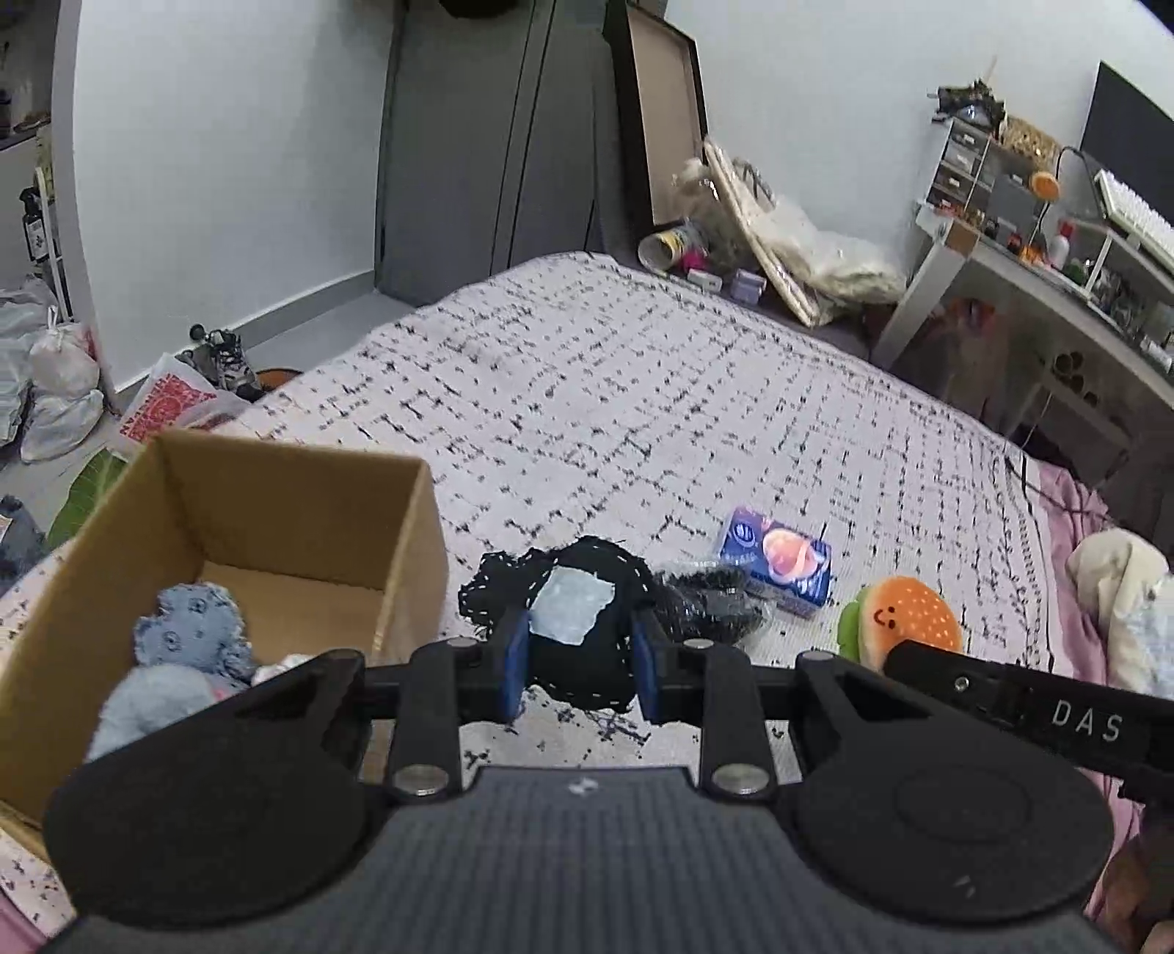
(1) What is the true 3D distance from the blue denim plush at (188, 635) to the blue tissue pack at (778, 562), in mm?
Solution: About 320 millimetres apart.
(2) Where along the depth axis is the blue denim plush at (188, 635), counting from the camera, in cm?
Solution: Around 20.3 centimetres.
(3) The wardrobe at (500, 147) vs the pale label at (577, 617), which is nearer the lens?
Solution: The pale label is closest.
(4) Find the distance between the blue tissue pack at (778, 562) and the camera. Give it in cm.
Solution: I'd say 30.5 centimetres.
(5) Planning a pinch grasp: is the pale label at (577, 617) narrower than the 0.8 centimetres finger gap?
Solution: No
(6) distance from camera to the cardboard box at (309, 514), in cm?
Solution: Close to 24.0 centimetres.
